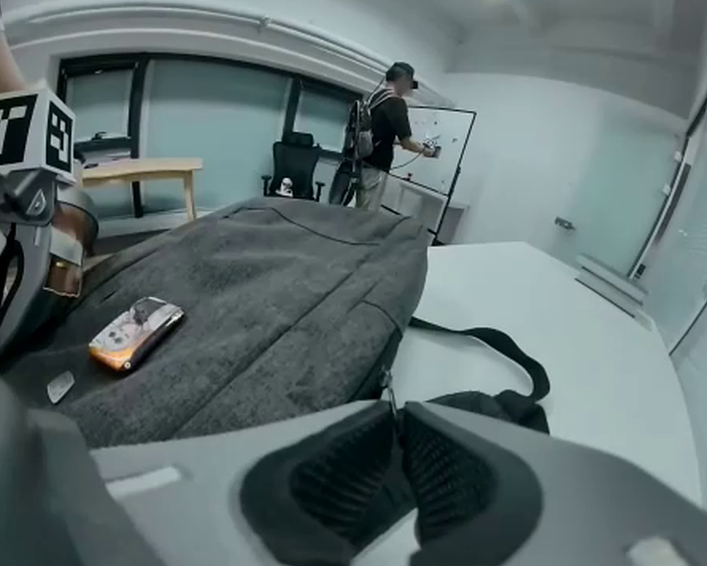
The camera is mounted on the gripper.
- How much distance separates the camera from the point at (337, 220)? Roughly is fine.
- about 31 centimetres
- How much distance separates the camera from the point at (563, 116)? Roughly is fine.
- about 161 centimetres
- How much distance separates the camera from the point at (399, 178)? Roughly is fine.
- about 293 centimetres
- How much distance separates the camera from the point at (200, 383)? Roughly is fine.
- about 11 centimetres
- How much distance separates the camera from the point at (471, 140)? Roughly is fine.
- about 263 centimetres
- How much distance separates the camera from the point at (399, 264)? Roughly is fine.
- about 19 centimetres
